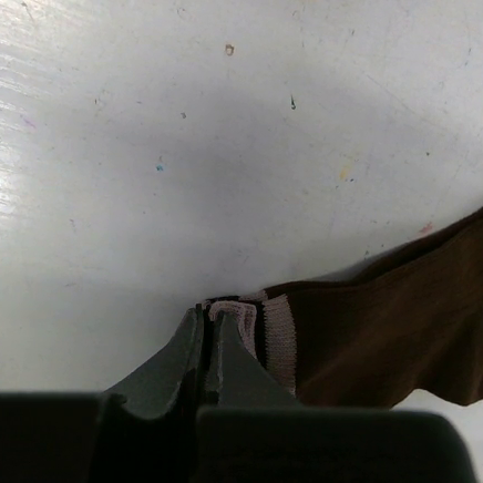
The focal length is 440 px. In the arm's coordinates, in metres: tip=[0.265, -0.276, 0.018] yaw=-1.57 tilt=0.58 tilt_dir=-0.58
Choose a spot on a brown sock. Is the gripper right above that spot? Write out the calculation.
Brown sock: pixel (443, 316)
Spot straight below the gripper: (205, 305)
Offset right in the picture ≈ 0.107 m
Offset up in the picture ≈ -0.018 m
Picture right, in the arm's axes = (cos(yaw), sin(yaw)) = (cos(-1.57), sin(-1.57)) = (0.001, -1.000)
Picture up, in the arm's axes = (-sin(yaw), cos(yaw)) = (1.000, 0.001)
Move = offset right × picture right + offset up × picture up = 0.107 × (0.001, -1.000) + (-0.018) × (1.000, 0.001) = (-0.018, -0.107) m
Target = tip + move = (0.265, -0.276) + (-0.018, -0.107) = (0.247, -0.383) m
Length of the move = √((-0.018)² + (-0.107)²) = 0.109 m
Lined up (within 0.02 m)? 0.109 ≥ 0.02, so no
